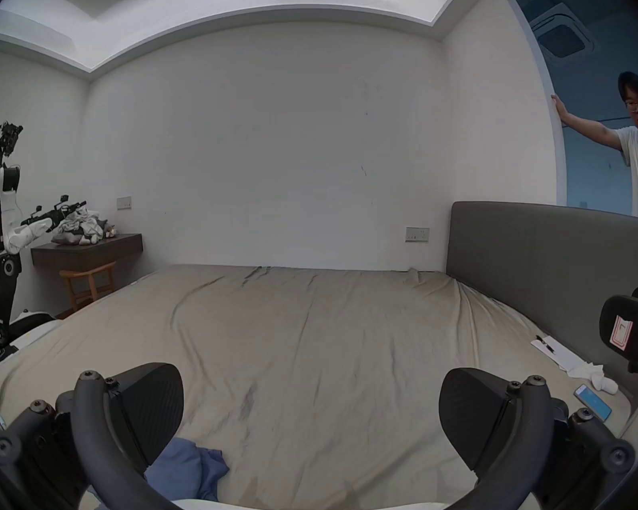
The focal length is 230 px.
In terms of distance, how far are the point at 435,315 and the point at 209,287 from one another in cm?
106.5

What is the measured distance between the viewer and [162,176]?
4.245ft

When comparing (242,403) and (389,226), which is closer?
(242,403)

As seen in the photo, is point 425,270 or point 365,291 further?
point 425,270

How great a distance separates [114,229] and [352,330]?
1.744 meters

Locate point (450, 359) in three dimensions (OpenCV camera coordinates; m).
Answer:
(0.393, 0.311, 0.565)

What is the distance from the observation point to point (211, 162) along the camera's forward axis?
1.295 m

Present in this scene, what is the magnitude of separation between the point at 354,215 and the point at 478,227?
758 mm

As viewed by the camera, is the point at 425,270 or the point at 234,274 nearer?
the point at 234,274

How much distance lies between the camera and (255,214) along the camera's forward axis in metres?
1.382

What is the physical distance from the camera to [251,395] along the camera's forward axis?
443 millimetres

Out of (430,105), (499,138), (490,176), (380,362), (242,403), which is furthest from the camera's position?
(430,105)

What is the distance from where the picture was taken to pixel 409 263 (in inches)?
58.41

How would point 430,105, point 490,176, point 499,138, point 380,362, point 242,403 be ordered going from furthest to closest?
point 430,105, point 490,176, point 499,138, point 380,362, point 242,403

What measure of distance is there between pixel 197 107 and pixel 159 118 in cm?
33.0

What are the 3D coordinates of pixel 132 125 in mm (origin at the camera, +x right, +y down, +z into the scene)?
(-1438, -1012, 1177)

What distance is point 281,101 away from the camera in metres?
1.226

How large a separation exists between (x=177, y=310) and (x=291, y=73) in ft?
5.003

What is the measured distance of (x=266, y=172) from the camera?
132.6 centimetres

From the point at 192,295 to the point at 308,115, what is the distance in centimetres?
122.7

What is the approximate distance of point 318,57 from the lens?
3.786 feet

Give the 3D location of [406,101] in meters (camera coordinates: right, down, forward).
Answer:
(0.594, -1.028, 1.237)

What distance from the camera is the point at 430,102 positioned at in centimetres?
123.5
